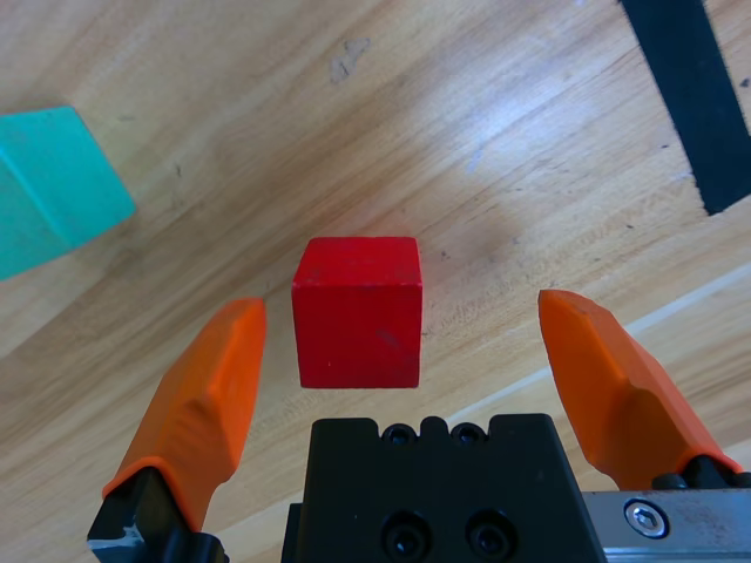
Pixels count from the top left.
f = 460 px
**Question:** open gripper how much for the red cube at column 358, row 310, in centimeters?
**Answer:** 3.9 centimeters

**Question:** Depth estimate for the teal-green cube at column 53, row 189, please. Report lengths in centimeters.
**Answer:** 13.6 centimeters

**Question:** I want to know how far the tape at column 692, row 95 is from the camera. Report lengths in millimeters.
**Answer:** 149 millimeters

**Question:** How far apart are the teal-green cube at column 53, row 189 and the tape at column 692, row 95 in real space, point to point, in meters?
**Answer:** 0.202 meters

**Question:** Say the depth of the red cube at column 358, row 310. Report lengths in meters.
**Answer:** 0.141 meters

